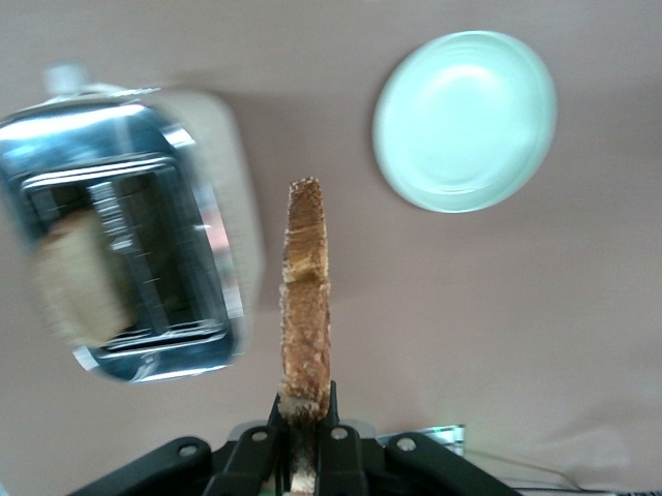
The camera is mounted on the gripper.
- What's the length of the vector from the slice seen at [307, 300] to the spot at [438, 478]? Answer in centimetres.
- A string stretched from the slice seen at [307, 300] to the spot at [438, 478] would measure 6.3 centimeters.
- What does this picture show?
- A black robot gripper holds a slice of bread edge-on above a pale surface, with a shiny toaster holding another slice and a round pale green plate nearby.
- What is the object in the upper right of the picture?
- A round pale green plate
